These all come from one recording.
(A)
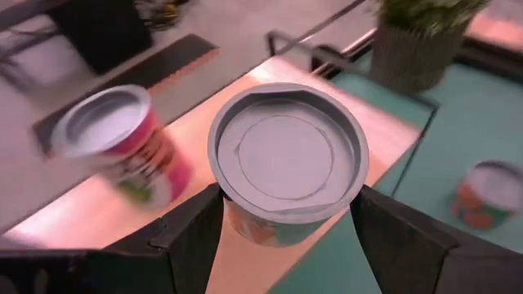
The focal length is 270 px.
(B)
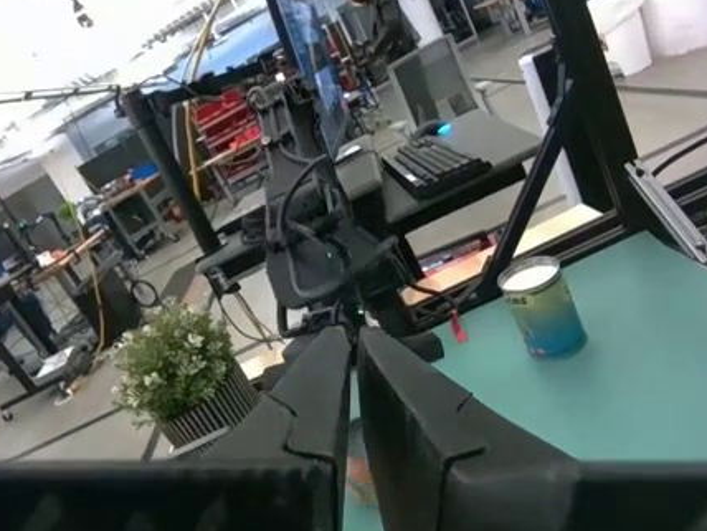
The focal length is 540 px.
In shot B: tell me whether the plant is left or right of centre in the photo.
Left.

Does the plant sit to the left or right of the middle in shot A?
Right.

